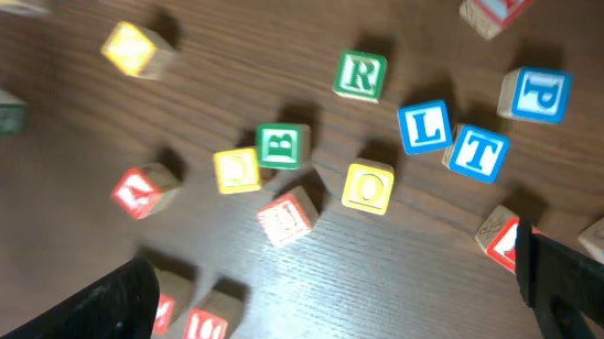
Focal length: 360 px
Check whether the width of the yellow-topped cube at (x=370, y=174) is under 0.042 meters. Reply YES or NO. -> YES.
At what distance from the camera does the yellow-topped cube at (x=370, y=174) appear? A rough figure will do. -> 24 centimeters.
